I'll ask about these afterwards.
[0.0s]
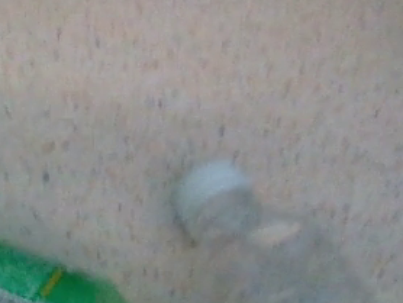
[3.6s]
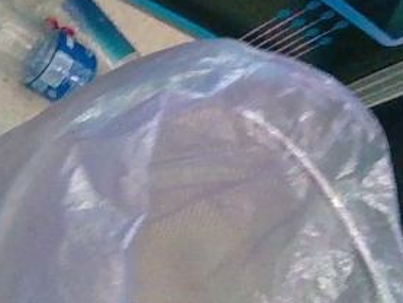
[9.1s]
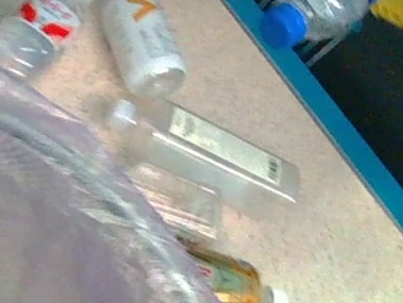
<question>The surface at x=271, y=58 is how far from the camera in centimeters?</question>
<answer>77.0 cm</answer>
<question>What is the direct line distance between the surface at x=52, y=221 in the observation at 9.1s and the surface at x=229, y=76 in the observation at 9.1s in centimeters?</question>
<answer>52.3 cm</answer>
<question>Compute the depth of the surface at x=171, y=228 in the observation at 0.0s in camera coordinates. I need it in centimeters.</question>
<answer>25.8 cm</answer>
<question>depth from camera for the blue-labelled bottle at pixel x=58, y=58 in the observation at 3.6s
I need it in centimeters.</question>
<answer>49.6 cm</answer>
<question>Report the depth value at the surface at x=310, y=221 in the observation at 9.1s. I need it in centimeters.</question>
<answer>66.1 cm</answer>
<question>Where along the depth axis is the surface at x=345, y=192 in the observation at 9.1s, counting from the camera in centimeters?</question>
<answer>71.6 cm</answer>
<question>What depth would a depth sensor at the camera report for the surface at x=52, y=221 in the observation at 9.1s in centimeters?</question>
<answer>20.4 cm</answer>
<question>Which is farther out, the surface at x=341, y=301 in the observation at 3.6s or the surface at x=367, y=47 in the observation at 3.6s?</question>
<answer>the surface at x=367, y=47 in the observation at 3.6s</answer>
